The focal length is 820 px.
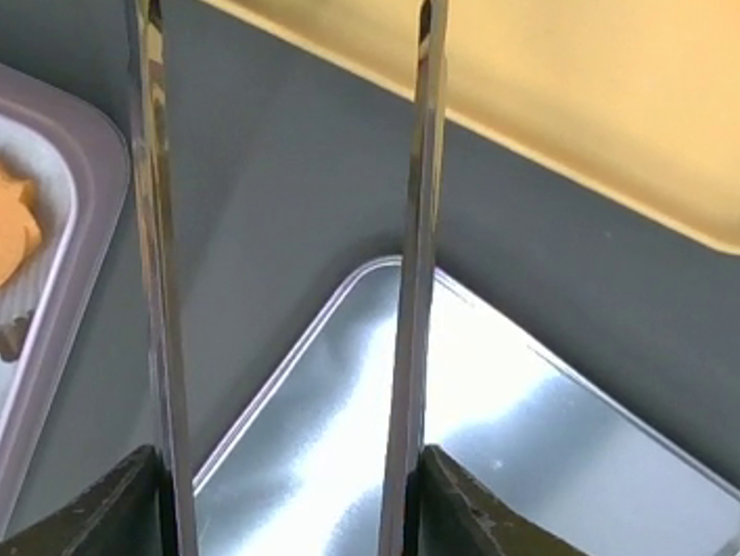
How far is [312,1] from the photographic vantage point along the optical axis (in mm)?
239

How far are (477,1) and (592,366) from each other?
123 millimetres

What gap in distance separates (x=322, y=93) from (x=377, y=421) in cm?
11.0

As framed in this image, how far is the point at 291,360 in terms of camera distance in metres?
0.27

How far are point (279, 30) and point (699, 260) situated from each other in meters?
0.15

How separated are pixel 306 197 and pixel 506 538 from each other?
173 mm

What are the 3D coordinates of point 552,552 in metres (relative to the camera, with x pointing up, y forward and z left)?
(-0.032, 0.095, -0.021)

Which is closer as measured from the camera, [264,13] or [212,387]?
[264,13]

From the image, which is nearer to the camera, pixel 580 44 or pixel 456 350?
pixel 580 44

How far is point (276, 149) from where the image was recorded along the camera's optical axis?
25.3cm

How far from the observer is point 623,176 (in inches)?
10.17

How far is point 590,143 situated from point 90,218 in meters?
0.15

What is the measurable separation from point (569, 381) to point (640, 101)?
9.2 cm

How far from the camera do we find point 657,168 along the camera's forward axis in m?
0.26

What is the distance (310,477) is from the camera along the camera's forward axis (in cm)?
28.4

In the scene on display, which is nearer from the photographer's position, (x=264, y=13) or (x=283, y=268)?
(x=264, y=13)

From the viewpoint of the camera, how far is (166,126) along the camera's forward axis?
0.815 feet

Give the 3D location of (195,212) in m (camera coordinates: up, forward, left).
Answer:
(0.020, 0.257, 0.055)

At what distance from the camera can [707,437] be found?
0.29 metres

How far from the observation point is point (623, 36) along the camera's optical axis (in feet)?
0.81

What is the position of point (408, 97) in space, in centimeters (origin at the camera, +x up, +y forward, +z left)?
(5.1, 24.0, -1.1)
